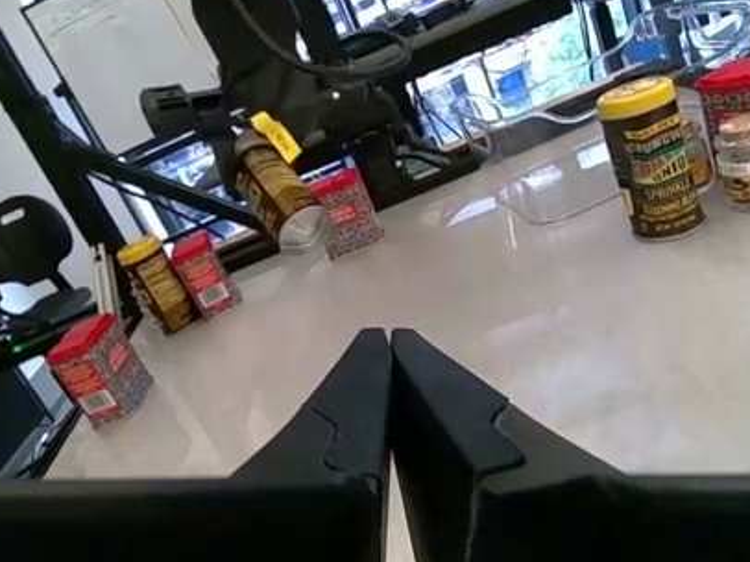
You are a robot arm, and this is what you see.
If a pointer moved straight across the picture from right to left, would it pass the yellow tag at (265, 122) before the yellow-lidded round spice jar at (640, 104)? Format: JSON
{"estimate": "no"}
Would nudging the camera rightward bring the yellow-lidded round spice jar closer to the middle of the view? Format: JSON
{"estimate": "yes"}
